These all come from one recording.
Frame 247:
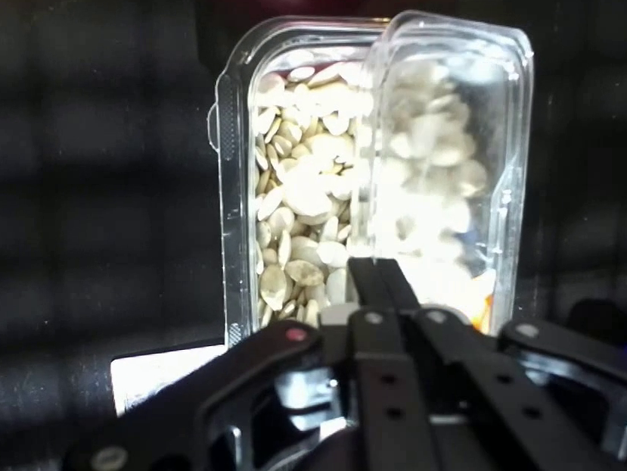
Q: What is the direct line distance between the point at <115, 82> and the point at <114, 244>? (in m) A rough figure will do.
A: Taking depth into account, the point at <115, 82> and the point at <114, 244> are 0.08 m apart.
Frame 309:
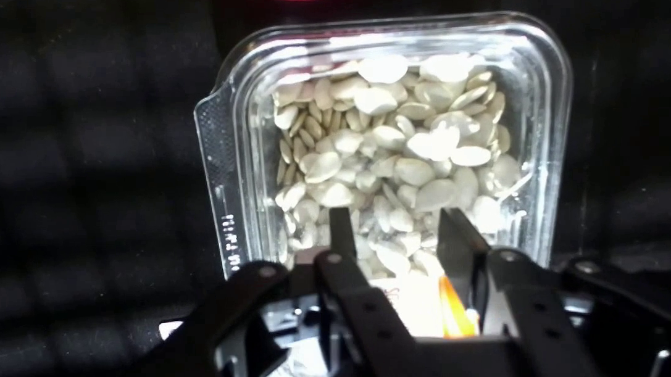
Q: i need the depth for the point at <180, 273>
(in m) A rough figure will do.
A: From where the picture was taken, the point at <180, 273> is about 0.28 m away.
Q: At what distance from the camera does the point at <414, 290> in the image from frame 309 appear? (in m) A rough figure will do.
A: The point at <414, 290> in the image from frame 309 lies at roughly 0.23 m from the camera.
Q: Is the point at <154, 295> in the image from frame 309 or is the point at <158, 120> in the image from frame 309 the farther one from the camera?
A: Given the point at <154, 295> in the image from frame 309 and the point at <158, 120> in the image from frame 309, the farther one from the lens is the point at <154, 295> in the image from frame 309.
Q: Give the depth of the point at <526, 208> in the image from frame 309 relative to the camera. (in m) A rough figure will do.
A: The point at <526, 208> in the image from frame 309 lies at roughly 0.21 m from the camera.
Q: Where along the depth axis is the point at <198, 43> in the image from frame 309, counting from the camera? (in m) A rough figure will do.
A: The point at <198, 43> in the image from frame 309 has a depth from the camera of 0.23 m.
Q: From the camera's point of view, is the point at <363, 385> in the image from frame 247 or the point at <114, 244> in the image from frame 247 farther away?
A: Comparing the point at <114, 244> in the image from frame 247 with the point at <363, 385> in the image from frame 247, the object at greater depth is the point at <114, 244> in the image from frame 247.
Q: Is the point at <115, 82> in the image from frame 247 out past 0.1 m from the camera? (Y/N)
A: Y.
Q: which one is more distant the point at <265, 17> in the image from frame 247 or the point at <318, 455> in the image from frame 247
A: Between the point at <265, 17> in the image from frame 247 and the point at <318, 455> in the image from frame 247, the more distant from the lens is the point at <265, 17> in the image from frame 247.
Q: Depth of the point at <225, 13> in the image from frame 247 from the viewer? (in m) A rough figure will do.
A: Looking through the camera, the point at <225, 13> in the image from frame 247 is about 0.28 m away.
